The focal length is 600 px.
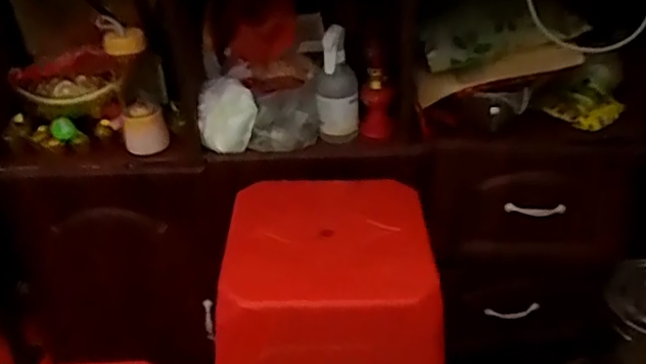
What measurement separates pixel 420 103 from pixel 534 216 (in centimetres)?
31.6

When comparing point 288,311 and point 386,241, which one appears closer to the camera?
point 288,311

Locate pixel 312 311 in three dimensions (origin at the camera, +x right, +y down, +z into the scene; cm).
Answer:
(-1.4, 16.3, 75.9)

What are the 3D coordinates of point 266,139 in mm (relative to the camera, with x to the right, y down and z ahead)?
(-101, -75, 1068)

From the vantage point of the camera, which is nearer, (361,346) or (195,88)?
(361,346)

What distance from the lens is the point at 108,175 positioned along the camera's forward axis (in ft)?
3.50

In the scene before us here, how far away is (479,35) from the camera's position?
1.31 meters

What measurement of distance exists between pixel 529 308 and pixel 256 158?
677 mm

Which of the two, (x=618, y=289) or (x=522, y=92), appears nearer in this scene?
(x=522, y=92)

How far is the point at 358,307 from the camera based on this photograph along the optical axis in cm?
76.6

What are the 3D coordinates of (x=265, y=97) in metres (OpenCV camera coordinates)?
(-0.103, -0.150, 1.067)

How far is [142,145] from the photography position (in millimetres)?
1106

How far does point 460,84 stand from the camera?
1122mm

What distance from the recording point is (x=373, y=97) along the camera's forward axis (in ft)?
3.71

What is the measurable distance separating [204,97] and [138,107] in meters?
0.12

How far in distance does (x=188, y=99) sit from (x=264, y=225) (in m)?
0.33

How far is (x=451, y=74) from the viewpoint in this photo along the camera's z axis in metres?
1.12

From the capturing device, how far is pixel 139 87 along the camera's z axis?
3.542ft

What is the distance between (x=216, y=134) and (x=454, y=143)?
44.4cm

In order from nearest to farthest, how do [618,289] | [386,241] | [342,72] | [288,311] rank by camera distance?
[288,311], [386,241], [342,72], [618,289]

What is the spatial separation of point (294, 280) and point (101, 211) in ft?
1.50

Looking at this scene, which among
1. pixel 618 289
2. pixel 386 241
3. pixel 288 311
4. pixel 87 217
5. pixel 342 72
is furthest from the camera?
pixel 618 289

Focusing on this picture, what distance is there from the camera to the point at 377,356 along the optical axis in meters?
0.82
